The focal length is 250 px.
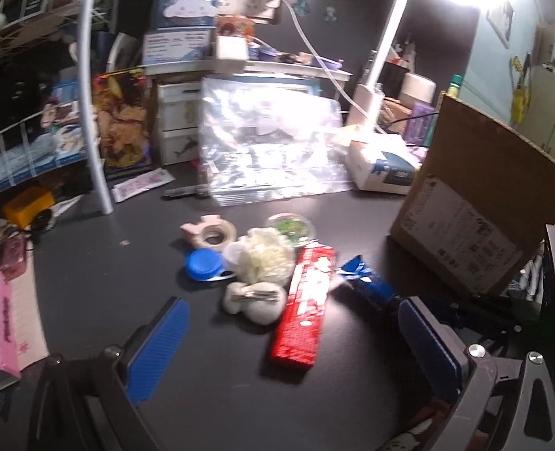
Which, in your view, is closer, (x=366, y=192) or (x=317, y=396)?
(x=317, y=396)

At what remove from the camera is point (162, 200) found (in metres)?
0.285

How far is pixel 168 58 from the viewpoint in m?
0.262

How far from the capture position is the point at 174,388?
0.133m

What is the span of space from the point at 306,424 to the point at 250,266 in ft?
0.423

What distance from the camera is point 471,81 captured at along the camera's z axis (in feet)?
2.128

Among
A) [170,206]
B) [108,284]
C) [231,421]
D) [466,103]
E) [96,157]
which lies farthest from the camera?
[170,206]

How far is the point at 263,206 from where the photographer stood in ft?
0.985

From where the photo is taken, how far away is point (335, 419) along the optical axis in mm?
127

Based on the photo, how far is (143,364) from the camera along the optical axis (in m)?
0.066

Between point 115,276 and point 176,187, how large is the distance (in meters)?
0.151

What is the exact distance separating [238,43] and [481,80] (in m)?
1.141

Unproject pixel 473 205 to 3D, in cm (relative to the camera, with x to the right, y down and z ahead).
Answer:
(18.2, -1.9, 17.8)

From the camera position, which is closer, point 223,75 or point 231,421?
point 231,421

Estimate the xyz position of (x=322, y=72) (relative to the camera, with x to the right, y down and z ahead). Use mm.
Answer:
(70, -252, 348)

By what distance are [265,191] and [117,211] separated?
191 mm

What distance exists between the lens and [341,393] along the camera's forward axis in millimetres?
143

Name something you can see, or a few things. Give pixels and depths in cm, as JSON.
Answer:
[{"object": "red carton", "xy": [306, 308], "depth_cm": 18.0}, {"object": "blue lid", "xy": [205, 264], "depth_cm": 20.5}, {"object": "tape roll", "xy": [213, 236], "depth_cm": 24.7}, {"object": "cream pompom", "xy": [265, 254], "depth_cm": 20.1}, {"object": "lamp", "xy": [381, 62], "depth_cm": 40.0}, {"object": "white plush", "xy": [255, 300], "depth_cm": 17.9}]
